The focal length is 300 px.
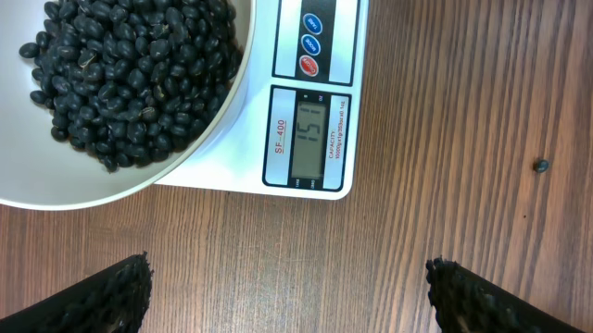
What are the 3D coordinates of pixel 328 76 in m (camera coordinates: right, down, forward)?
(0.021, -0.062, 0.203)

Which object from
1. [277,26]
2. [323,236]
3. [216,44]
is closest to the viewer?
[216,44]

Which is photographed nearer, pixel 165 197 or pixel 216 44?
pixel 216 44

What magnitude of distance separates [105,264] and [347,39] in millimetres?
242

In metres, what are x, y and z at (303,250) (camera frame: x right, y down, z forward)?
(0.004, 0.061, 0.222)

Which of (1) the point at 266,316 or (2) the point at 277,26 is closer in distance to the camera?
(2) the point at 277,26

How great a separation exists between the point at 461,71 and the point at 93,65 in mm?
238

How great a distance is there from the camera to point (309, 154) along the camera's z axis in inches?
8.04

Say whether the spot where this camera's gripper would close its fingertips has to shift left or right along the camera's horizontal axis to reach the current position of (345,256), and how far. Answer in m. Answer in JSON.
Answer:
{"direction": "right", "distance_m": 0.036}

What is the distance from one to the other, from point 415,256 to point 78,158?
23.1 centimetres

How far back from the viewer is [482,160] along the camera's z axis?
21.8 centimetres

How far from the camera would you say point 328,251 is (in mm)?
222

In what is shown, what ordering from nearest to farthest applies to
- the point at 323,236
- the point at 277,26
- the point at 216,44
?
the point at 216,44
the point at 277,26
the point at 323,236

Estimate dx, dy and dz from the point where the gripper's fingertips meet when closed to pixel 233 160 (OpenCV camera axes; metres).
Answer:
(-0.042, -0.038, 0.106)

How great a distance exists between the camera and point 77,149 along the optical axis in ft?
0.585

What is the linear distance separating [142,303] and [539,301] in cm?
26.6

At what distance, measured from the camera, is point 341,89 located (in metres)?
0.204

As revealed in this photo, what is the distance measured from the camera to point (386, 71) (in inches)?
8.60

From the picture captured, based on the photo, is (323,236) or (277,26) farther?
(323,236)

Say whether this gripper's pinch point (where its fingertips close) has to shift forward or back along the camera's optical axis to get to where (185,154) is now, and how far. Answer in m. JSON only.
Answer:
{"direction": "forward", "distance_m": 0.025}

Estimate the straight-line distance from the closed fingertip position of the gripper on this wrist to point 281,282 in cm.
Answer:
13.8

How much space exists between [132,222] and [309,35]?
0.187m

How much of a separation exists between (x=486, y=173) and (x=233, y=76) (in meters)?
0.190

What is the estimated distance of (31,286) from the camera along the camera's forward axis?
0.748ft

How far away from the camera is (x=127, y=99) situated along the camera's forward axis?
0.166 meters

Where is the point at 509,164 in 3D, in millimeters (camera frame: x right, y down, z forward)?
(154, -2, 218)

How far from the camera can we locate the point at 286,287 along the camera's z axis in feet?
0.731
